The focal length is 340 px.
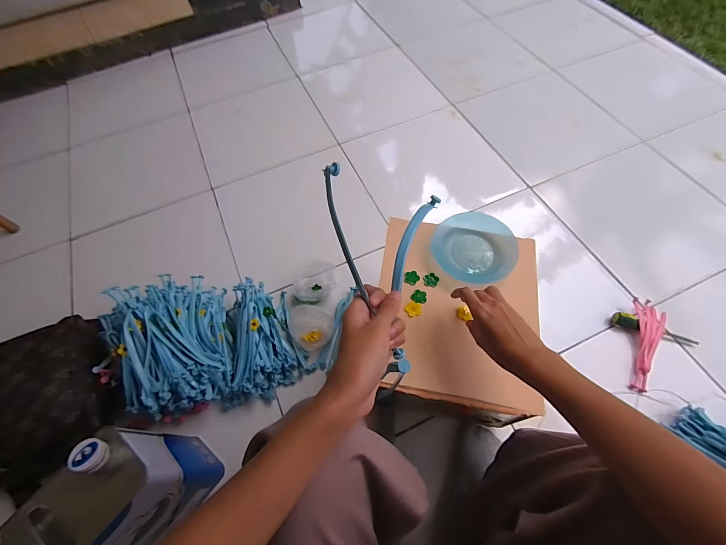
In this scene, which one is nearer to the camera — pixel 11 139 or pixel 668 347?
pixel 668 347

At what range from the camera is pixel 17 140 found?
1067 mm

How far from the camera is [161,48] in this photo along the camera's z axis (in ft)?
4.189

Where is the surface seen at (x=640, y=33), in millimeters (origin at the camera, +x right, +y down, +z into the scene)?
(952, -822, 1182)

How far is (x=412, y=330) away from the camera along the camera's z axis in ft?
1.652

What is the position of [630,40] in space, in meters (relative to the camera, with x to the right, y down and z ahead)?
(0.923, -0.801, 1.189)

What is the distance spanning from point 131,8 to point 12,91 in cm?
47.6

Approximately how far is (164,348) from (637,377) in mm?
886

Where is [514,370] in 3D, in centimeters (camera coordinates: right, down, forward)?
(16.5, 10.6, 37.3)

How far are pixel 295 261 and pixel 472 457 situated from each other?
58.7 cm

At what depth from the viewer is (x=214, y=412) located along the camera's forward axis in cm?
68.7

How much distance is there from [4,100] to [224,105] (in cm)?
70.7

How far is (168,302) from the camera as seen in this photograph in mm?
651

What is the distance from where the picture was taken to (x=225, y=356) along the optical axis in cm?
67.5

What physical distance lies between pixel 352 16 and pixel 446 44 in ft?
2.215

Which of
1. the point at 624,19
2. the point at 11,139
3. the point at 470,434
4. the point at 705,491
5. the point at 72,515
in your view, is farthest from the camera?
the point at 624,19

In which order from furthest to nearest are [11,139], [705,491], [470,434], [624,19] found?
[624,19], [11,139], [470,434], [705,491]

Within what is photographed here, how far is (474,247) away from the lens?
54.9 cm

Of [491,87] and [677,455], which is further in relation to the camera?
[491,87]

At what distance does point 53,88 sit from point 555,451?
1705mm

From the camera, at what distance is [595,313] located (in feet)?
2.552

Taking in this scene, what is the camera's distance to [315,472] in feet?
0.880
